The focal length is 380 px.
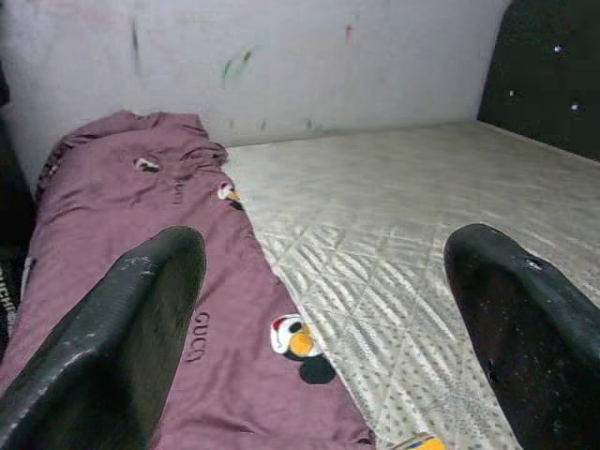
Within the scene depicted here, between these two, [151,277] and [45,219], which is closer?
[151,277]

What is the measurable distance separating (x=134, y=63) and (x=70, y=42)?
0.16m

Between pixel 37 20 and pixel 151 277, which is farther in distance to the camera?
pixel 37 20

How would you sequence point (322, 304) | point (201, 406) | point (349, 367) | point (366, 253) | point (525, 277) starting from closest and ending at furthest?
point (525, 277)
point (201, 406)
point (349, 367)
point (322, 304)
point (366, 253)

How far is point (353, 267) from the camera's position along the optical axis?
0.74 m

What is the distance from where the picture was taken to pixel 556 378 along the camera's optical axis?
0.06 m

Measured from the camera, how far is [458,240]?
0.305 ft

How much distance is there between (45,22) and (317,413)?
3.750 feet

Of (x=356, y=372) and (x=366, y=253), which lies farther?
(x=366, y=253)

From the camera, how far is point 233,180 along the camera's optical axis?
3.506 feet

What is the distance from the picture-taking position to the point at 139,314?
0.213 feet

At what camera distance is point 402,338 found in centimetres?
58.4

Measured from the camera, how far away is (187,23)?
1.11 metres

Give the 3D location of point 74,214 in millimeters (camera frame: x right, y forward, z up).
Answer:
(-495, 828, 23)

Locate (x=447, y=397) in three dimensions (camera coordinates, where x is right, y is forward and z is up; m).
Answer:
(0.191, 0.499, -0.226)

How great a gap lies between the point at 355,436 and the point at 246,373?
15.6 cm

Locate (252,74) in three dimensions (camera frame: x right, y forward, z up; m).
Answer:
(-0.163, 1.253, 0.495)

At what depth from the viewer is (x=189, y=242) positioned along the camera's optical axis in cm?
9.4

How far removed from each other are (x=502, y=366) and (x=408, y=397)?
47.7 centimetres

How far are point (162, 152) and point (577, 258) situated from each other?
103.2 centimetres

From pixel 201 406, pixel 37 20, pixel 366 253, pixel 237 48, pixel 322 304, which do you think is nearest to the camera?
pixel 201 406

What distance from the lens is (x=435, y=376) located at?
526 millimetres

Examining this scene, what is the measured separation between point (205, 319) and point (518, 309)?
56.5cm
